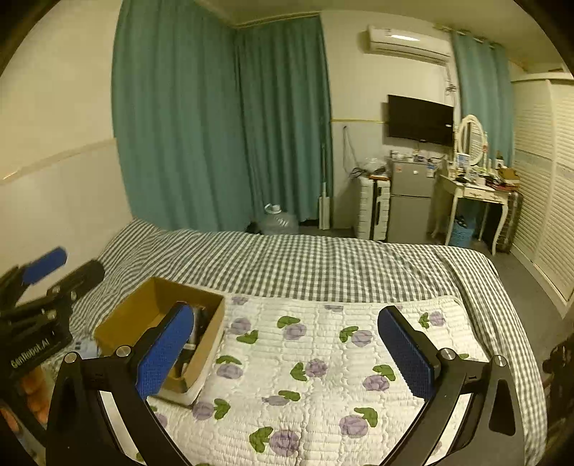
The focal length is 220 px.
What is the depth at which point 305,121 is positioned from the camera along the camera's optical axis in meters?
2.010

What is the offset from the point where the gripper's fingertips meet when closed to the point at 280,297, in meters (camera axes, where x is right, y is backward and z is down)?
(-0.016, -0.386, 0.097)

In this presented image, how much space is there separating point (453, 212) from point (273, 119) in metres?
1.971

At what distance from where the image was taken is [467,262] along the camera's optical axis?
0.527 meters

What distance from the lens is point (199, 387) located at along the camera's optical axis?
282mm

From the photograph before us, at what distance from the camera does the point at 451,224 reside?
161.9cm

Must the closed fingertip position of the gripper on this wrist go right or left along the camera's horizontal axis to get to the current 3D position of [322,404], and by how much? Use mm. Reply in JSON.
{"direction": "right", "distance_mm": 57}

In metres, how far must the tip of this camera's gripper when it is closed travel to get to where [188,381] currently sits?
0.239

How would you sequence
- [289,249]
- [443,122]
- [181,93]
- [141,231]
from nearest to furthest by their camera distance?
[289,249] → [141,231] → [181,93] → [443,122]

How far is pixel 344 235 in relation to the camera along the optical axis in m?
2.264

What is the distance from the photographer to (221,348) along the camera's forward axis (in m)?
0.409

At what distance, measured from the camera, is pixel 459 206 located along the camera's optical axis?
5.593 feet

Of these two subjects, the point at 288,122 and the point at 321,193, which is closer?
the point at 288,122

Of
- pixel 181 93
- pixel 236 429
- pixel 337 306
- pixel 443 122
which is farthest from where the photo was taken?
pixel 443 122

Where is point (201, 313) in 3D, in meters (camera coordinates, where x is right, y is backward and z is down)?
(-0.167, -0.396, 0.141)

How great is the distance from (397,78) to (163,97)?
202.3cm

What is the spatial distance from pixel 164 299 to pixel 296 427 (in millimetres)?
383

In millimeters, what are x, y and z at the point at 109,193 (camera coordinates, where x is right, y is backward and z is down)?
(-795, -746, -218)

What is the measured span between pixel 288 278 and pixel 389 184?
150.3 centimetres

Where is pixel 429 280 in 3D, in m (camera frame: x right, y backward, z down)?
(0.388, -0.505, 0.105)

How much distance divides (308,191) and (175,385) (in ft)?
7.444

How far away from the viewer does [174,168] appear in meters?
1.247

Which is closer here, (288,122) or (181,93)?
(181,93)

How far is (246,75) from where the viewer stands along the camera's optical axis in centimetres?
183.9

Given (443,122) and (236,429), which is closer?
(236,429)

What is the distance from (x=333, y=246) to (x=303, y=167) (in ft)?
5.738

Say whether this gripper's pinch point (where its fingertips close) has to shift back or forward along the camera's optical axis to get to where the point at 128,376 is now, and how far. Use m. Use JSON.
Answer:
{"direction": "back", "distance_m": 0.079}
